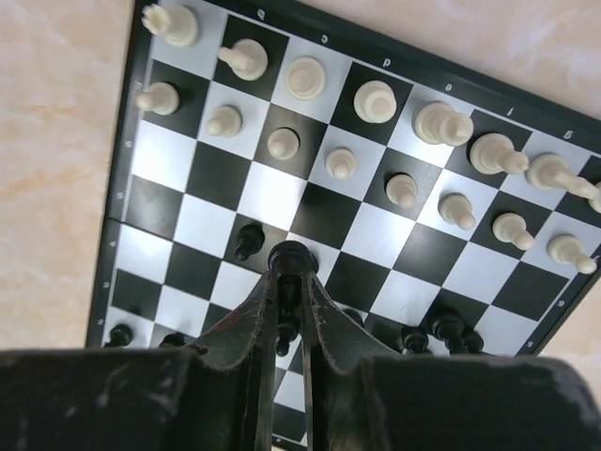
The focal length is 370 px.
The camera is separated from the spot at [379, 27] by 18.0 centimeters.
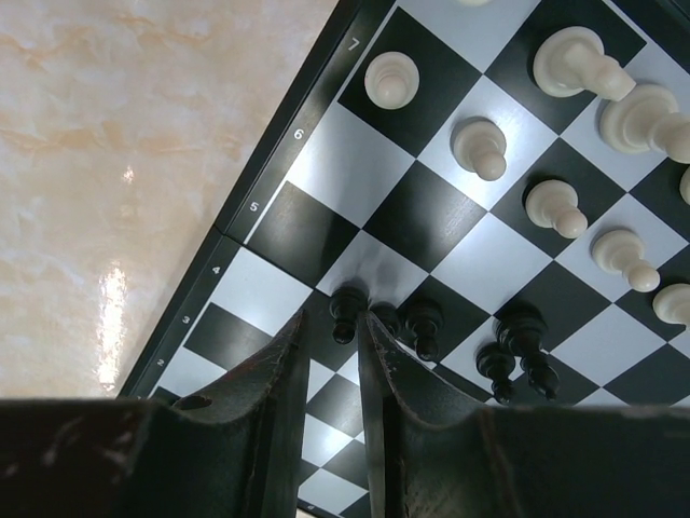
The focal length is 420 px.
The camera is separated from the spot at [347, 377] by 19.0 centimeters.
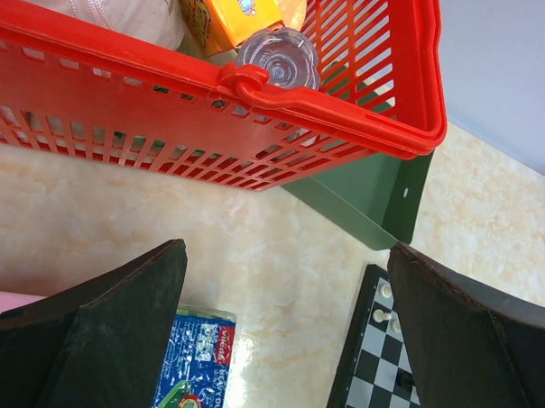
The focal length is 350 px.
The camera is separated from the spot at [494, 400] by 7.2 centimeters.
